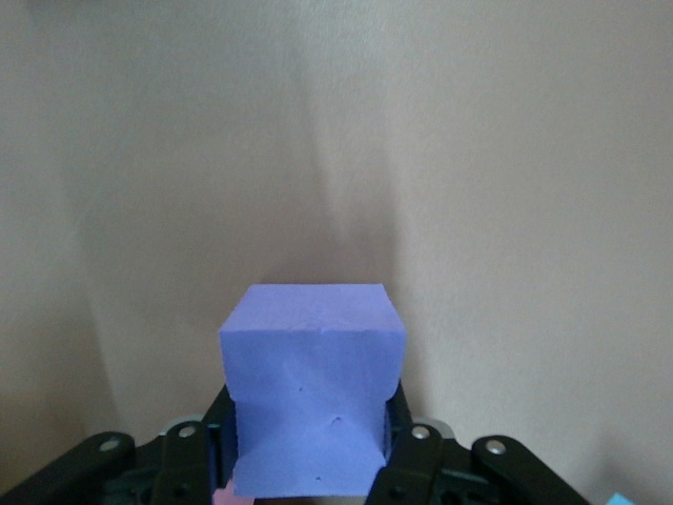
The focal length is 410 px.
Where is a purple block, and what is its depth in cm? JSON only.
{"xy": [313, 351], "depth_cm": 12.8}
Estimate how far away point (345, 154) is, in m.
0.18
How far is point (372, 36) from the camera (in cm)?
17.2
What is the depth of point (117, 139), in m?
0.17
